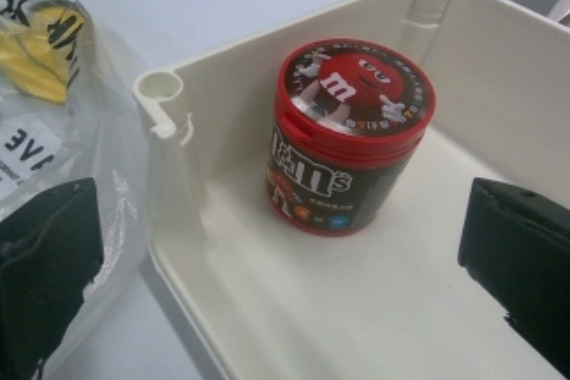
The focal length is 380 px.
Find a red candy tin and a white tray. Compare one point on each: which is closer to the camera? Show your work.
Red candy tin: pixel (356, 92), depth ≈ 15.0 cm
White tray: pixel (358, 306), depth ≈ 17.4 cm
Depths: 15.0 < 17.4
Closer: red candy tin
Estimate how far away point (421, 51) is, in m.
0.23
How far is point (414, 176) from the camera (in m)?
0.22
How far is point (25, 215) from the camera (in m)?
0.07
